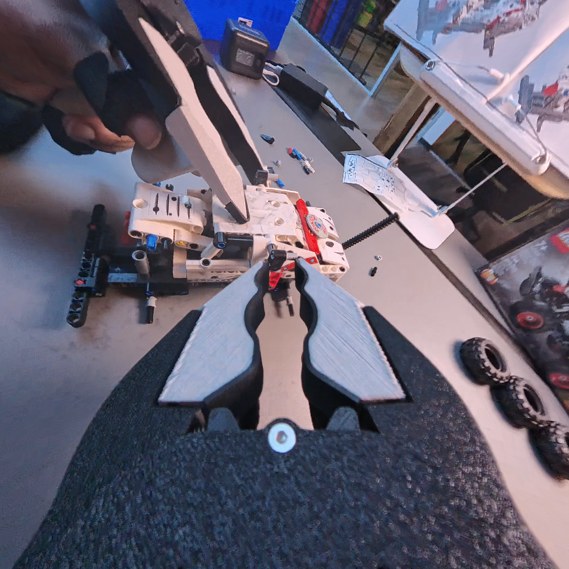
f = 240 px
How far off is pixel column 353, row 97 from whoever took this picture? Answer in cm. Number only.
303.9
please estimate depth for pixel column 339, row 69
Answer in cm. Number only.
342.9
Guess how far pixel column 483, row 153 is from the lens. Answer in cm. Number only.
185.0
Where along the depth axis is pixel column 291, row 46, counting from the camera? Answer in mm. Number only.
3056
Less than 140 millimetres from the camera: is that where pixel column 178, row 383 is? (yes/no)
Yes
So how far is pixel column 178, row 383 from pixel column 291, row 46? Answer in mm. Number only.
4291
